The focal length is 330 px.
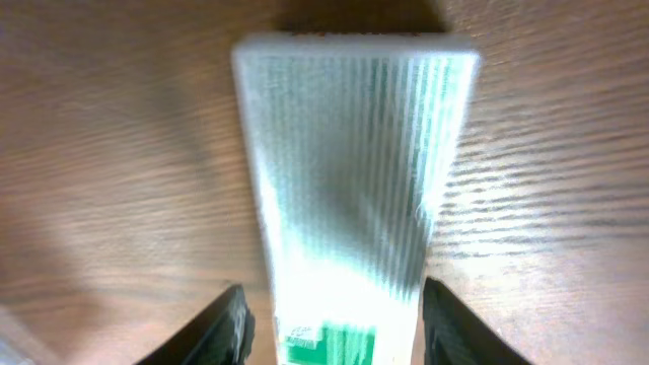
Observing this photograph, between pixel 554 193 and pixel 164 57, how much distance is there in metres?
0.13

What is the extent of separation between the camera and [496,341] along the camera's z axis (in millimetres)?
63

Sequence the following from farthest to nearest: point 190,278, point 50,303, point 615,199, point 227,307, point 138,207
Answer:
1. point 50,303
2. point 190,278
3. point 138,207
4. point 615,199
5. point 227,307

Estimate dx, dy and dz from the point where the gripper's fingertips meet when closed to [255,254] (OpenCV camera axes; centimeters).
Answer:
(-2.8, -0.4, 4.5)

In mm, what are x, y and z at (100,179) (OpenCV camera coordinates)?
(-85, 0, 126)

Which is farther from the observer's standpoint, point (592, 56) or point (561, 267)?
point (561, 267)

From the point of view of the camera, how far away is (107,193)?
0.423ft

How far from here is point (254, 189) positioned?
0.398 ft

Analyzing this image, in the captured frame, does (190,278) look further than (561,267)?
Yes

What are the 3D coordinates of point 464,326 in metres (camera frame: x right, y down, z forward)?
(0.030, 0.030, 0.068)

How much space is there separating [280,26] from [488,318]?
14.8 cm

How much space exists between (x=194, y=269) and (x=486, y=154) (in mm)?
128

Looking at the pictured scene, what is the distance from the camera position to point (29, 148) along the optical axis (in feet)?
0.40

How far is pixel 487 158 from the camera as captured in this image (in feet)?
0.35

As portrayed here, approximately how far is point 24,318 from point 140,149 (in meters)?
0.15

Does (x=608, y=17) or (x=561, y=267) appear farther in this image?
(x=561, y=267)

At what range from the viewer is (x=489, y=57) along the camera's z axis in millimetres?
91

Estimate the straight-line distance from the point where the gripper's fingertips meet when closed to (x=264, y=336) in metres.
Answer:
0.09

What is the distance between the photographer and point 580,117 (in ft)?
0.32

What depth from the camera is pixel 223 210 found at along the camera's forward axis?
5.04 inches

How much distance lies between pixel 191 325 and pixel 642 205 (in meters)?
0.14

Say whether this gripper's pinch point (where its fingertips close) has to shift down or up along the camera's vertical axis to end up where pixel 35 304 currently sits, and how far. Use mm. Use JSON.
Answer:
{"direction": "down", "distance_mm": 31}

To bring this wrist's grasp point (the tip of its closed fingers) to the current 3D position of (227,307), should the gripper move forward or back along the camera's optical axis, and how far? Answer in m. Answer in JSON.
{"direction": "back", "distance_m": 0.017}

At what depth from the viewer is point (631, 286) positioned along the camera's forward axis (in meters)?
0.13

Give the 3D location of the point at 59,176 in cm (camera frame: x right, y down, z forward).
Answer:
(-10.2, -0.2, 12.7)

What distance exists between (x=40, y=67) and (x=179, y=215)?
0.217 ft

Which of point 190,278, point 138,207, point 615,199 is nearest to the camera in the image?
point 615,199
